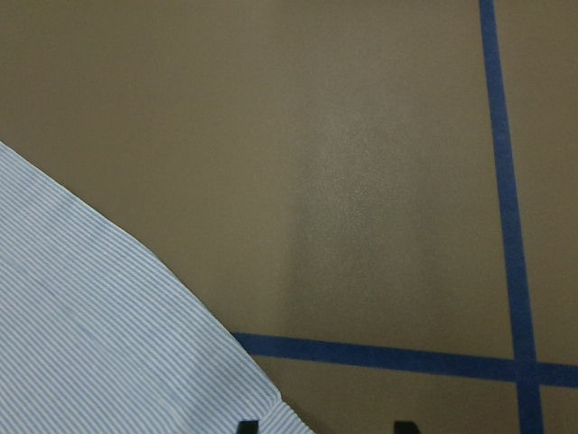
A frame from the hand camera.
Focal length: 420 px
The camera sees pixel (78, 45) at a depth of 31.3cm.
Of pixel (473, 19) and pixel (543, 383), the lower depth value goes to pixel (543, 383).
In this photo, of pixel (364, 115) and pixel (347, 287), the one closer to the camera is pixel (347, 287).
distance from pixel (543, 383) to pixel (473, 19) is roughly 23.0cm
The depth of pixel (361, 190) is 23.9cm.
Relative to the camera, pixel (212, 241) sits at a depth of 23.5cm.
